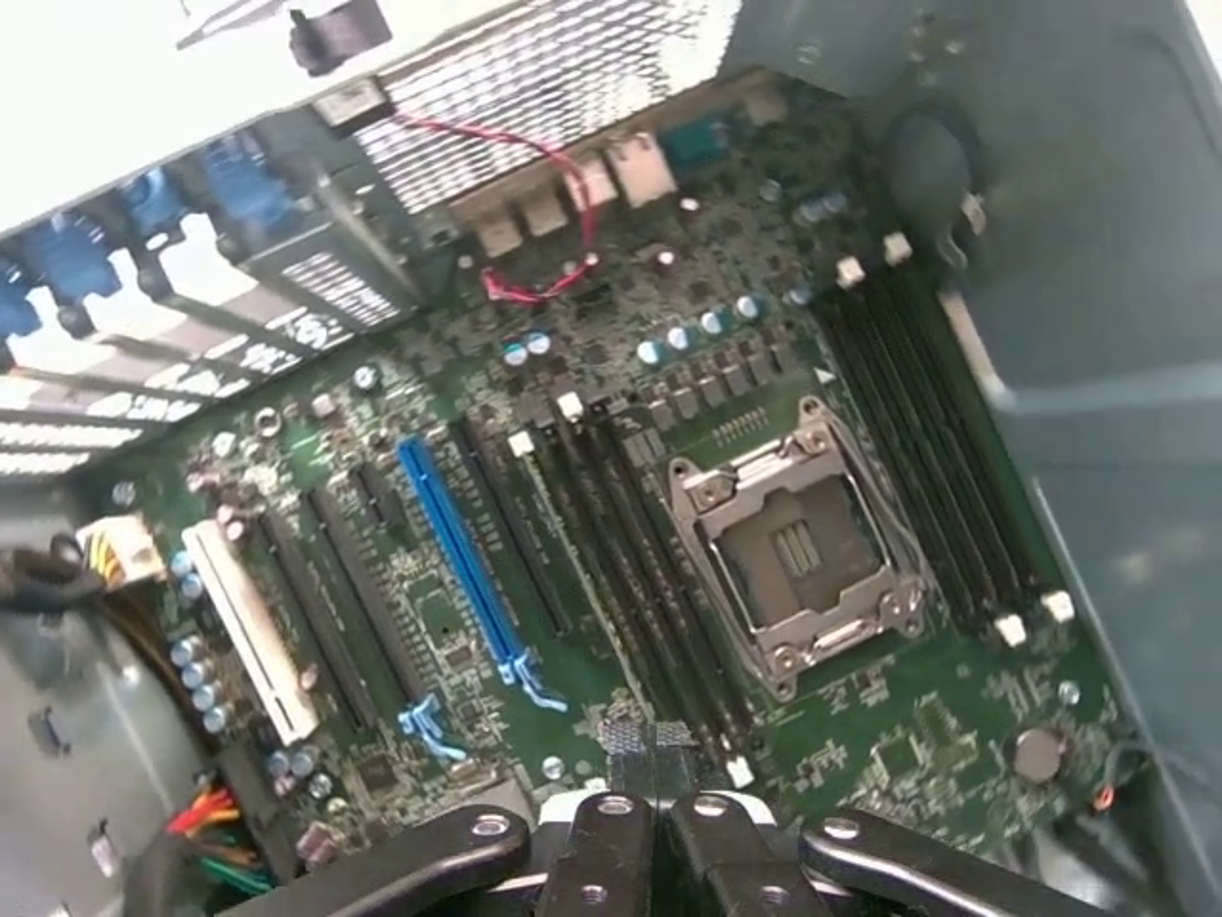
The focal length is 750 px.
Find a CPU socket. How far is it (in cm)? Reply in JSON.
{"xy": [799, 545], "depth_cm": 29.5}
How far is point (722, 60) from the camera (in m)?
0.246
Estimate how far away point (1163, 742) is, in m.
0.286
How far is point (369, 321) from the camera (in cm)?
27.2
